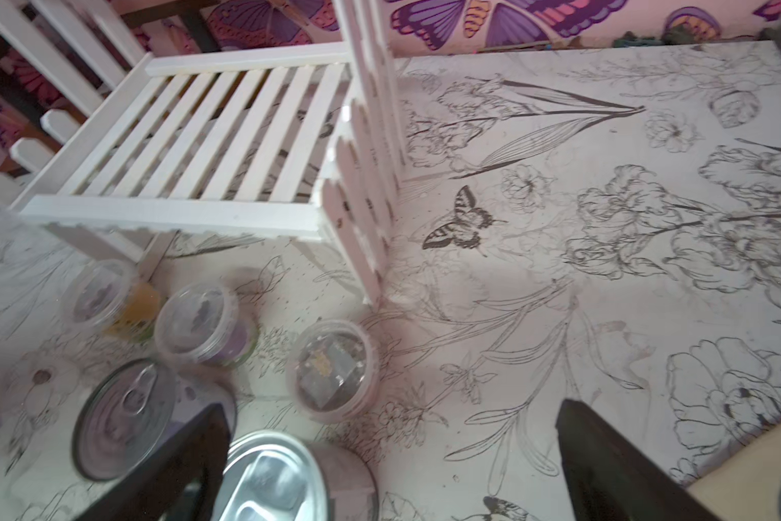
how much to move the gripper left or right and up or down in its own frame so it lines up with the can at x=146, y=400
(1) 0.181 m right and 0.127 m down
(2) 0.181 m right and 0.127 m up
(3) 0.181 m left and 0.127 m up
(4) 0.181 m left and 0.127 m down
(4)
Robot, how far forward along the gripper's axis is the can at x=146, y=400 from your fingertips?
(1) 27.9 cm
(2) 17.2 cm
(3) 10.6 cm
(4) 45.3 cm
(3)
